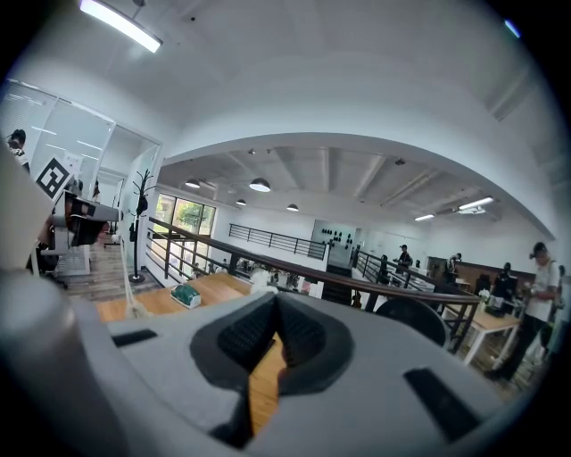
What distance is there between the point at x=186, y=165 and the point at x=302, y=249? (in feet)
21.0 feet
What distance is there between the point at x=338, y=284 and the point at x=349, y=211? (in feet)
18.4 feet
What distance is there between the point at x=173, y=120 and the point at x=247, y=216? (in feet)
19.5 feet
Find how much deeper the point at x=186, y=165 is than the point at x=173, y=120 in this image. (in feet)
9.2 feet
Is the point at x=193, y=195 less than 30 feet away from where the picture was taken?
Yes
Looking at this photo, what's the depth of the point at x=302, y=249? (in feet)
21.3 feet
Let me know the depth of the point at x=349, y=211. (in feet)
18.5 feet
